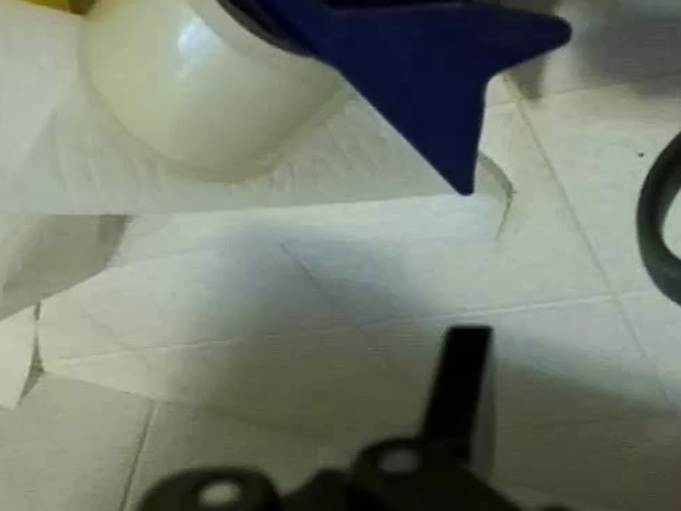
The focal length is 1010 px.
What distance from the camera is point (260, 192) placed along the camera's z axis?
0.269 meters

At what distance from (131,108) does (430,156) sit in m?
0.069

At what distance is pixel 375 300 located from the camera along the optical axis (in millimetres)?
399

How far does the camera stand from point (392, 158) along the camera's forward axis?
0.290 meters

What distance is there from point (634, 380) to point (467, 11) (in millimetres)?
266

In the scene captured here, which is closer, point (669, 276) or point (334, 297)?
point (669, 276)

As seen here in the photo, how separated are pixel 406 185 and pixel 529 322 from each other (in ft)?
0.410

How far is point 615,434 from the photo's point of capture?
46.9 centimetres

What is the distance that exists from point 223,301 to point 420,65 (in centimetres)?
22.8

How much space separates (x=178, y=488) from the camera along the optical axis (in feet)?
0.372

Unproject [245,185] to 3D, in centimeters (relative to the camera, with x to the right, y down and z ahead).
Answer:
(-2.3, -1.7, 26.6)

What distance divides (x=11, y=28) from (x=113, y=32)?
0.96 inches

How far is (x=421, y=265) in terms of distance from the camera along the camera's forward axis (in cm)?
37.5

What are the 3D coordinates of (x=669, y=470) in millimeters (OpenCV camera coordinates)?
(166, 110, 494)

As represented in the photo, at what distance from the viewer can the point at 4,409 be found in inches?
19.41

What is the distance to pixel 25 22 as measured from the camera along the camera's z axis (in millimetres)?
250

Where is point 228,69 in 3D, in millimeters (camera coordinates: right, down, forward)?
(-23, -39, 225)

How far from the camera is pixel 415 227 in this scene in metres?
0.353

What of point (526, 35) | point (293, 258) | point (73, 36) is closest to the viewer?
point (526, 35)

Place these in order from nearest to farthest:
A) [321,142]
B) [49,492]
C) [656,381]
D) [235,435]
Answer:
[321,142] → [656,381] → [49,492] → [235,435]

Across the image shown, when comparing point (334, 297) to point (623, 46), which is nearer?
point (623, 46)

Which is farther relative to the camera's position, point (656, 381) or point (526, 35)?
point (656, 381)

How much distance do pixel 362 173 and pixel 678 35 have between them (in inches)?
3.70
